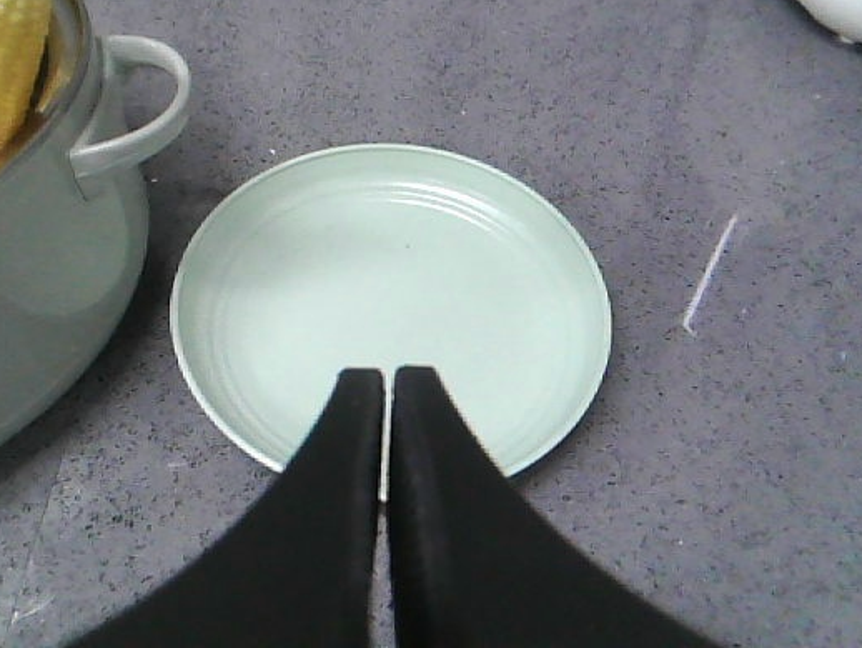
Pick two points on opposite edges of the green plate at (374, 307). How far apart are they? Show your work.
Actual size ~ 19.4 cm
Edges: (172, 303), (609, 313)
Apparent size = sqrt((609 - 172)**2 + (313 - 303)**2) = 437 px
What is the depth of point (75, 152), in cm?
28.9
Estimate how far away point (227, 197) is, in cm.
44.4
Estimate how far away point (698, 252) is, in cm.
43.7
